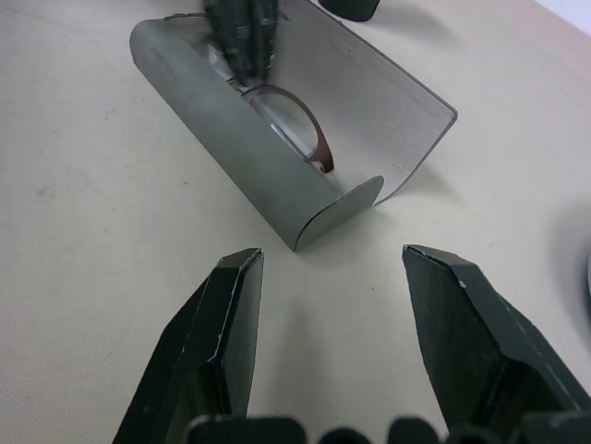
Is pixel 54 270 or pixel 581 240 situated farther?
pixel 581 240

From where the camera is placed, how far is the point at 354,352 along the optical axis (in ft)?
0.419

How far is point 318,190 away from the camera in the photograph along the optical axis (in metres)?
0.138

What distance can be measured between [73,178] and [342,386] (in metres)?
0.128

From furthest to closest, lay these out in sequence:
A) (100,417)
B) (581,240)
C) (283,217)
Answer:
1. (581,240)
2. (283,217)
3. (100,417)

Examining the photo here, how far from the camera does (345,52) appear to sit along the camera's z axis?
0.178m

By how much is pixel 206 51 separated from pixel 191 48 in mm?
10

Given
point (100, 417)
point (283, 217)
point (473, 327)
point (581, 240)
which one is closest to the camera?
point (473, 327)

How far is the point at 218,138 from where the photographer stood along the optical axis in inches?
6.08

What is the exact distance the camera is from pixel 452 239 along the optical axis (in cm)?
17.8

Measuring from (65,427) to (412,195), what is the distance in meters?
0.170

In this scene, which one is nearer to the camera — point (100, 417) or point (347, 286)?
point (100, 417)

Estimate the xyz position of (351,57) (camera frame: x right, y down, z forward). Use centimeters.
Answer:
(3.0, -8.0, 17.7)

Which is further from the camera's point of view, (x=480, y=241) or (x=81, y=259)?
(x=480, y=241)

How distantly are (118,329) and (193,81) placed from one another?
0.108 meters

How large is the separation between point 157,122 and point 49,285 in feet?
0.301

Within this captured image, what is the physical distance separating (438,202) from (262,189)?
100mm

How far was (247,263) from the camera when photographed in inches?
3.27

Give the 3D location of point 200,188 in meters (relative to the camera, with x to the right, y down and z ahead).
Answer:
(-0.040, -0.015, 0.160)

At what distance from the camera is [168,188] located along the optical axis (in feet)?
0.510

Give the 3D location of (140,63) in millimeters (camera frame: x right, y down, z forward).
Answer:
(-74, -78, 177)

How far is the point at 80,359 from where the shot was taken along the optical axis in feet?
0.352

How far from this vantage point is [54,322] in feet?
0.367
